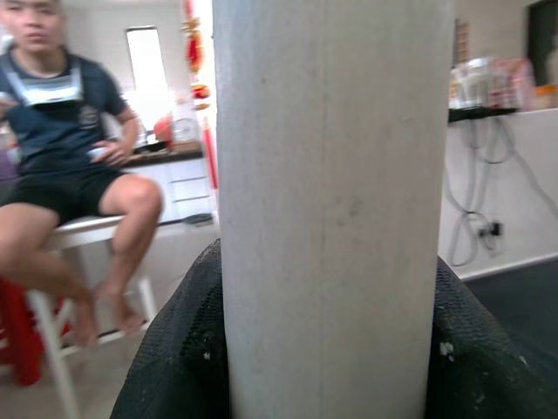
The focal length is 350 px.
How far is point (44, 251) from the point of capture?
0.993 meters

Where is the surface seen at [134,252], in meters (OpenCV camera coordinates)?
(-0.469, 0.158, 1.131)

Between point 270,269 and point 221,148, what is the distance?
0.023 metres

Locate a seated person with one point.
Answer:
(78, 167)

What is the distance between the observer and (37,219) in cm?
98.6

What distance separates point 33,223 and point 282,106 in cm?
115.0

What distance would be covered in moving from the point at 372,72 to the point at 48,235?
1.185m

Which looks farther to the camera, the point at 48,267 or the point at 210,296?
the point at 48,267

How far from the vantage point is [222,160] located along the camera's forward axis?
6.2 centimetres

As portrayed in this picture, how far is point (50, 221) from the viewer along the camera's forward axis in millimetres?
1020

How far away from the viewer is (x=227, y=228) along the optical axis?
0.059 m

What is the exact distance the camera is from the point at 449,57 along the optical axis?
0.062 meters

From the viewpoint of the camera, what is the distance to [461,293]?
0.214 feet

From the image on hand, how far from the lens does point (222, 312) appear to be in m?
0.062

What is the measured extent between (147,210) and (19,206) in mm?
340

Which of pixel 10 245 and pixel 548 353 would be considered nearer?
pixel 548 353

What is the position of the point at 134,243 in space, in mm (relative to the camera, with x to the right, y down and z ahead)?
(-464, 128, 1119)

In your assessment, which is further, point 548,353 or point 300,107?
point 548,353
